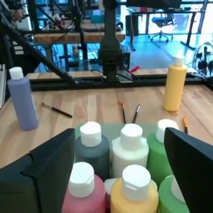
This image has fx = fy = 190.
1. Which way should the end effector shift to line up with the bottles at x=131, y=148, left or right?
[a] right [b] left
[a]
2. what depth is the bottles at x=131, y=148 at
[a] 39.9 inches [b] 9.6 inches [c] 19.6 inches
[b]
